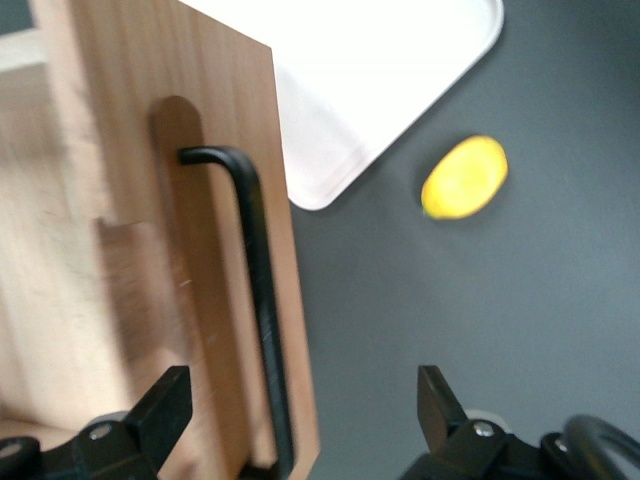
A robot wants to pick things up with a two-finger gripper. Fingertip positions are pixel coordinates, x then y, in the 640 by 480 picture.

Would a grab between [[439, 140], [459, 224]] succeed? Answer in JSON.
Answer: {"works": true}

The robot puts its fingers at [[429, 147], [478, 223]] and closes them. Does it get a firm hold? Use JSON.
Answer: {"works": true}

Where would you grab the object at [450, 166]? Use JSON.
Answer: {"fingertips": [[435, 151], [491, 207]]}

